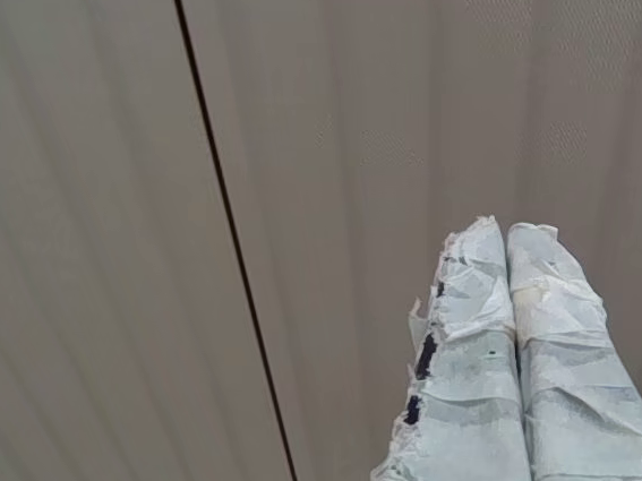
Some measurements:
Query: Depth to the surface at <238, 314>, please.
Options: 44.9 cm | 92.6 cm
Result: 44.9 cm
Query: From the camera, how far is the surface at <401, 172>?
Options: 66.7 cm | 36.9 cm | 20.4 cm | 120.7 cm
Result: 36.9 cm
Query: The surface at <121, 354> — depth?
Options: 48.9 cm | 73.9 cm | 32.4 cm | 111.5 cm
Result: 48.9 cm
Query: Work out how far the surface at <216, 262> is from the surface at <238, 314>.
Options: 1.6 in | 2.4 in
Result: 1.6 in
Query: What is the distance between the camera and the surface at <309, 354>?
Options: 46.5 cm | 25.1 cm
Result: 46.5 cm
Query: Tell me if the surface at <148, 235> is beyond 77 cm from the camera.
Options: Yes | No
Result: No
